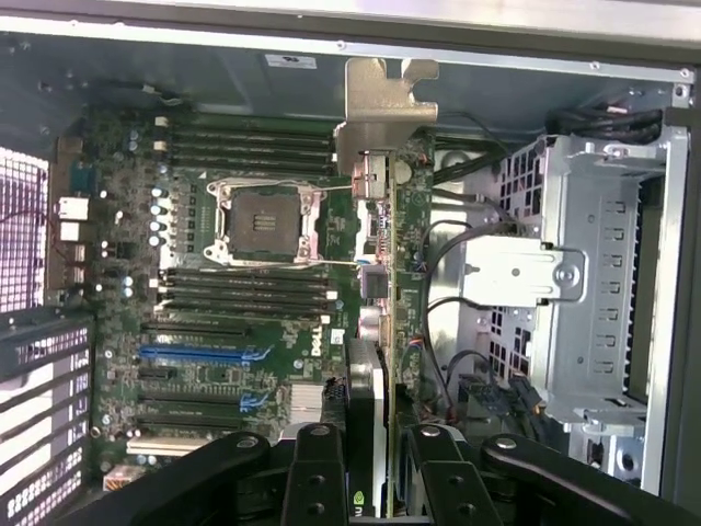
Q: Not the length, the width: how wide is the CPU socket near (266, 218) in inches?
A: 3.3 inches.
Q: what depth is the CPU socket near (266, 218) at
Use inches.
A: 14.6 inches.
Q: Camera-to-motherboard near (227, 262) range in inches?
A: 14.6 inches.
